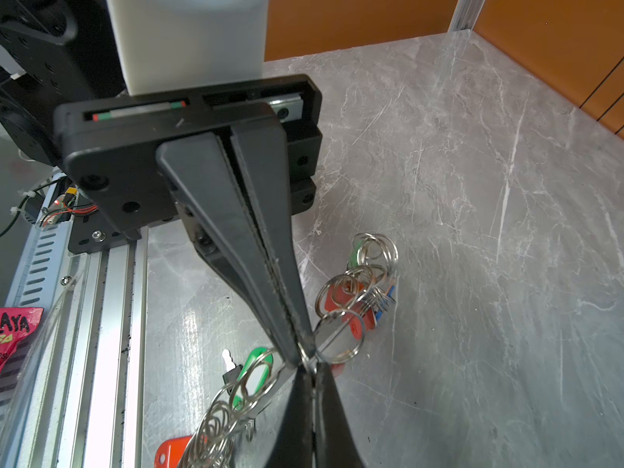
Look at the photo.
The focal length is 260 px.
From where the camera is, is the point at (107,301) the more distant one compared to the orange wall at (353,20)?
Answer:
no
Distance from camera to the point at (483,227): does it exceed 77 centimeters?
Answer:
no
